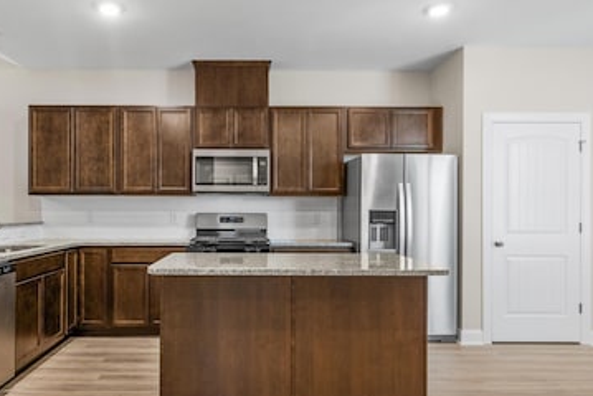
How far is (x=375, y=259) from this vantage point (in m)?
3.36

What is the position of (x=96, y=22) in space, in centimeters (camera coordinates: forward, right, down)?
(419, -159, -139)

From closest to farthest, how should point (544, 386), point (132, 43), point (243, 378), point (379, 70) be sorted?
point (243, 378)
point (544, 386)
point (132, 43)
point (379, 70)

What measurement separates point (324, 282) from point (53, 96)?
13.1 feet

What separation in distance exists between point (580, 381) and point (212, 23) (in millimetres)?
3775

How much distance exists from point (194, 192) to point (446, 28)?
105 inches

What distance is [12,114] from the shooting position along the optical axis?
544cm

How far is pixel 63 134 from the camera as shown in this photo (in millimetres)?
5169

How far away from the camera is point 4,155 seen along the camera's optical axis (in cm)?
538

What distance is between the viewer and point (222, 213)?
5603 millimetres

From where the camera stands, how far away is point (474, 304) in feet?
16.5

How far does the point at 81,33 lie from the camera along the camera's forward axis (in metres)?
4.45

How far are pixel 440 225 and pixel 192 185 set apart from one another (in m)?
2.36

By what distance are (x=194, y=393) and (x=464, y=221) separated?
310cm

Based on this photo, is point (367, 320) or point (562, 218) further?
point (562, 218)

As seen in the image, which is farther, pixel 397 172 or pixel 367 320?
pixel 397 172

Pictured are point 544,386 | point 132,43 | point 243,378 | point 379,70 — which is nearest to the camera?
point 243,378

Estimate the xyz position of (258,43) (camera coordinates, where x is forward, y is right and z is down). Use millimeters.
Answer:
(4839, -351, -1364)

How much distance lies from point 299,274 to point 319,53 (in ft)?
9.60

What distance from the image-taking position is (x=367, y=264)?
307cm

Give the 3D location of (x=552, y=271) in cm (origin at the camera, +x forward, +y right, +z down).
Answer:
(511, 228, 67)

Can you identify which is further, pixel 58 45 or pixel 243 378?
pixel 58 45

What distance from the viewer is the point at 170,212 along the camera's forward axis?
5622 millimetres
